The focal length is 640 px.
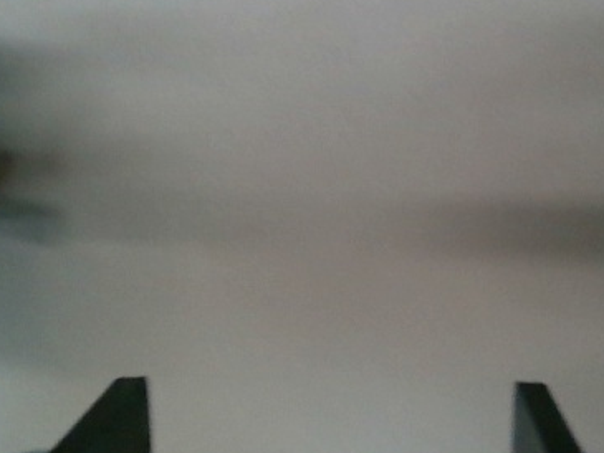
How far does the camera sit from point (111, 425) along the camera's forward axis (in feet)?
0.46

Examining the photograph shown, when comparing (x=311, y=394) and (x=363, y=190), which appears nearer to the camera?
(x=363, y=190)

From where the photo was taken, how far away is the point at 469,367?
0.37 metres

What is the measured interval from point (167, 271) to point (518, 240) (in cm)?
21.6

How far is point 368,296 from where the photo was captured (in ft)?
1.23

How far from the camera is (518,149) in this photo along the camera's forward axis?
311mm

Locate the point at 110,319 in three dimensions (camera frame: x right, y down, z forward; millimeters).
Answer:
(-125, 61, 449)

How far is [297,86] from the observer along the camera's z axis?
1.108 feet

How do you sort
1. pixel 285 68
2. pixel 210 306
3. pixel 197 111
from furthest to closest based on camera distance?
pixel 210 306, pixel 197 111, pixel 285 68

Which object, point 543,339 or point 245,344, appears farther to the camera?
point 245,344

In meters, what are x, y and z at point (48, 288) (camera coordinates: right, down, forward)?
(-0.167, 0.040, 0.455)

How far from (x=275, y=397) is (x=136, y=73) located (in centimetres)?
21.9

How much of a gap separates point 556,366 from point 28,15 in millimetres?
359

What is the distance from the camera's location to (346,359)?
39.9 cm

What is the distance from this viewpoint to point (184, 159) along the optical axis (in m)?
0.38

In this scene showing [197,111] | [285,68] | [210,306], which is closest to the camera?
[285,68]

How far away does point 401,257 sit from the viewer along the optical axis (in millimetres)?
358

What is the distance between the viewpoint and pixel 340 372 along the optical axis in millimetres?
404

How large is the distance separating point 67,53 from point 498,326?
0.953 ft

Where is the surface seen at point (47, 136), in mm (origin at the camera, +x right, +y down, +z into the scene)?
(-154, -56, 405)

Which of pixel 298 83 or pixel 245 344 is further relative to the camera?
pixel 245 344

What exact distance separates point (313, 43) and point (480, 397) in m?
0.23

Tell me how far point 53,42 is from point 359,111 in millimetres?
183
